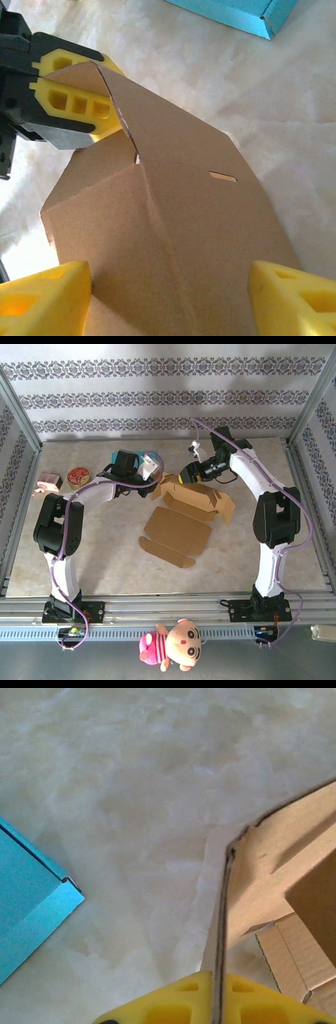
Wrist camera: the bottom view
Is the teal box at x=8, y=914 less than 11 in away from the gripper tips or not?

Yes

